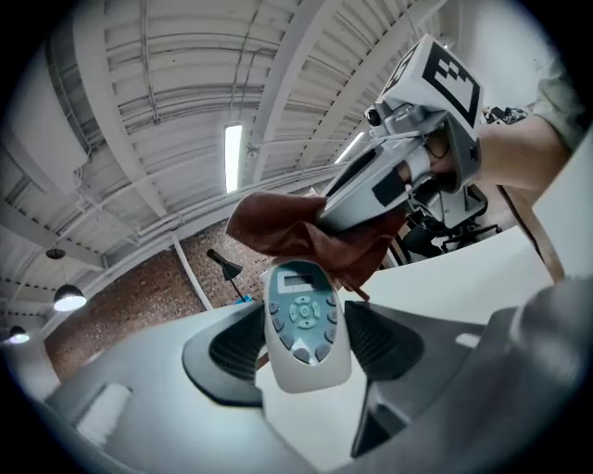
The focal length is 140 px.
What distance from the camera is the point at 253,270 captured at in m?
2.69

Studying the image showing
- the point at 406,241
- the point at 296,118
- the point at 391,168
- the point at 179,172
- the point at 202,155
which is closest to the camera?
the point at 391,168

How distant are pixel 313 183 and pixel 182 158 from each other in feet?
11.18

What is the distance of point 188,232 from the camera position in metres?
2.38

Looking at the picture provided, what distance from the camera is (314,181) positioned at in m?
4.19

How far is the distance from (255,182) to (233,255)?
160.6 cm

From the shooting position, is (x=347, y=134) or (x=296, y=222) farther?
(x=347, y=134)

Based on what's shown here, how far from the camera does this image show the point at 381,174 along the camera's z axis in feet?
0.24

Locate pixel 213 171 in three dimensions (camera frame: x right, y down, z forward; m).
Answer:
(-1.580, -1.135, 2.211)

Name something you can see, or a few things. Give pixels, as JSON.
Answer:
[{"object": "remote control", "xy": [301, 324]}]

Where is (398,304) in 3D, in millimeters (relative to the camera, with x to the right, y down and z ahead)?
(248, 177, 282)

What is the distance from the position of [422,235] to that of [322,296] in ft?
4.48

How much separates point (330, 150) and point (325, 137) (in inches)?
46.23

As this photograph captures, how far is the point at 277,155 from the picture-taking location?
2910mm

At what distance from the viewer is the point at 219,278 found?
7.799 ft

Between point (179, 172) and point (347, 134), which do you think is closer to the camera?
point (179, 172)

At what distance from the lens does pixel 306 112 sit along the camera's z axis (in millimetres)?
2145

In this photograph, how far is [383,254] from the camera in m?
0.10
